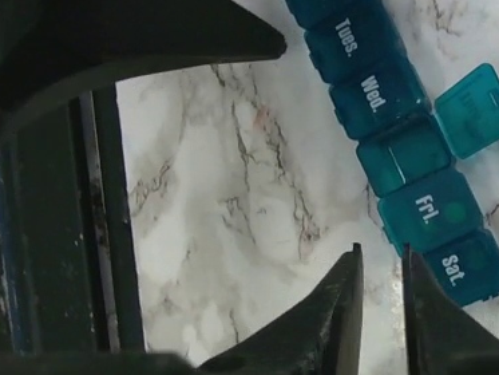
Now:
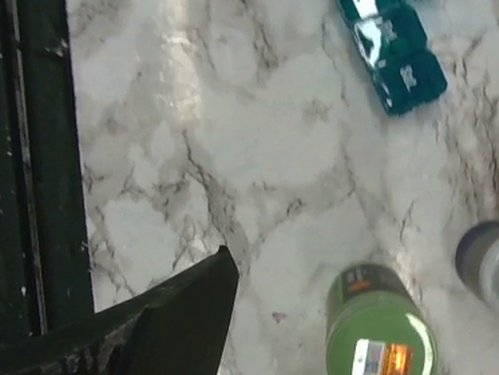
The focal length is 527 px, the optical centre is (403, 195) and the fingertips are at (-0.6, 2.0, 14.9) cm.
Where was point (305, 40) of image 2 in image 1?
[348, 206]
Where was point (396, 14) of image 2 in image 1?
[437, 183]
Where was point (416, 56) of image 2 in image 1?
[465, 241]
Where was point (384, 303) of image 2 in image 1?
out of view
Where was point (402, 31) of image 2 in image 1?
[445, 206]
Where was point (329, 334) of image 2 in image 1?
out of view
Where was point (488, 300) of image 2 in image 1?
out of view
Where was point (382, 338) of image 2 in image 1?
out of view
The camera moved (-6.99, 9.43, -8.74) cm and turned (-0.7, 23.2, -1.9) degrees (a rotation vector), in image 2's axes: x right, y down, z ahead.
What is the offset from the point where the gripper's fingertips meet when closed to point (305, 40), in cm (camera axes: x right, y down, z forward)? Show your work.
Same point in image 1: (348, 206)
Lens distortion: small
With the camera's turn undone = (348, 206) rotated by (0.7, -23.2, 1.9) degrees = (109, 195)
Parallax in x = 109 − 305 = -196 px
Pixels from centre = 109 − 403 = -294 px
Depth = (focal length × move right − pixels from centre × move ahead) ÷ parallax = (527 × (-6.99) − (-294) × (-8.74)) ÷ (-196) = (-3683.73 − 2569.56) ÷ (-196) = -6253.29 ÷ (-196) = 31.9 cm
Right of the camera = (x − centre x) × depth ÷ focal length = (305 − 403) × 31.9 ÷ 527 = -5.9 cm
Down from the camera = (y − centre y) × depth ÷ focal length = (40 − 195) × 31.9 ÷ 527 = -9.4 cm
From the fingertips = (right, down, depth) − fingertips = (-5.9, -9.4, 31.9) − (-0.6, 2.0, 14.9) = (-5.3, -11.4, 17.0) cm
Between the fingers? no
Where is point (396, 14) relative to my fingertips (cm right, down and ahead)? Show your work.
Same point in image 1: (437, 183)
Lens distortion: small
With the camera's turn undone = (437, 183) rotated by (0.7, -23.2, 1.9) degrees = (217, 173)
Parallax in x = 217 − 396 = -179 px
Pixels from centre = 217 − 403 = -186 px
Depth = (focal length × move right − pixels from centre × move ahead) ÷ parallax = (527 × (-6.99) − (-186) × (-8.74)) ÷ (-179) = (-3683.73 − 1625.64) ÷ (-179) = -5309.37 ÷ (-179) = 29.7 cm
Right of the camera = (x − centre x) × depth ÷ focal length = (396 − 403) × 29.7 ÷ 527 = -0.4 cm
Down from the camera = (y − centre y) × depth ÷ focal length = (14 − 195) × 29.7 ÷ 527 = -10.2 cm
From the fingertips = (right, down, depth) − fingertips = (-0.4, -10.2, 29.7) − (-0.6, 2.0, 14.9) = (0.2, -12.2, 14.8) cm
Between the fingers? no
